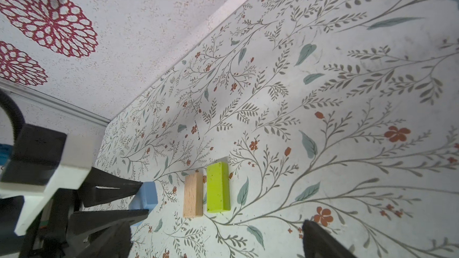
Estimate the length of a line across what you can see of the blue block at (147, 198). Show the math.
Actual size ≈ 3.0 cm
Edges: (137, 192), (156, 205)
Size in the image = √((156 - 137)² + (205 - 192)²) = 23 px
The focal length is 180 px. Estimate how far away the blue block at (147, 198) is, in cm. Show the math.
Distance = focal length · actual size / size in the image = 180 · 3.0 / 23 = 23.5 cm
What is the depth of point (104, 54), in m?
0.555
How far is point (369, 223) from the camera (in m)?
0.144
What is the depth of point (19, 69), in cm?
60.3
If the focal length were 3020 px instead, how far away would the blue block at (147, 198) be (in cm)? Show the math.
Distance = focal length · actual size / size in the image = 3020 · 3.0 / 23 = 393.9 cm
